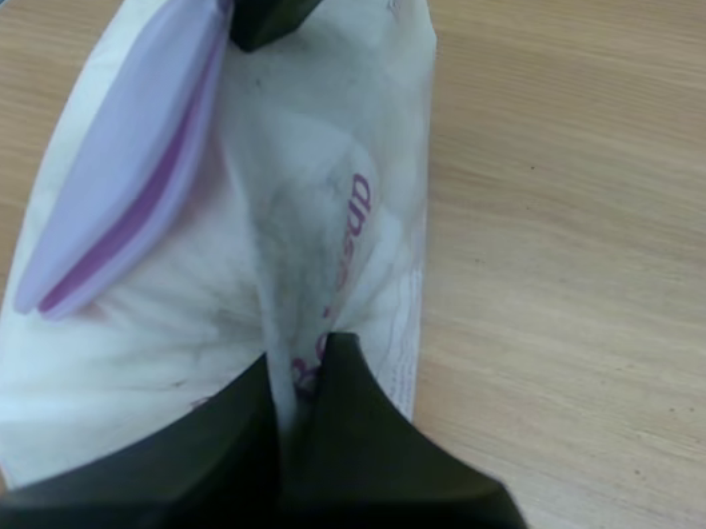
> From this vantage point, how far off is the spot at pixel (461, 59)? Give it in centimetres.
Somewhere near 24.7cm.
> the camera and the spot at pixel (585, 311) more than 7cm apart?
yes
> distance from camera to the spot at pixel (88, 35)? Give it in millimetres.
Around 257mm.
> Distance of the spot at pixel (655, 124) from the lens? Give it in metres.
The depth is 0.227m.
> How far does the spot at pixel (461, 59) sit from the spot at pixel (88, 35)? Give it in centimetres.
Around 18.2cm, point to point.
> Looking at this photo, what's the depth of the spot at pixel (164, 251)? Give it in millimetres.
Maybe 117mm.
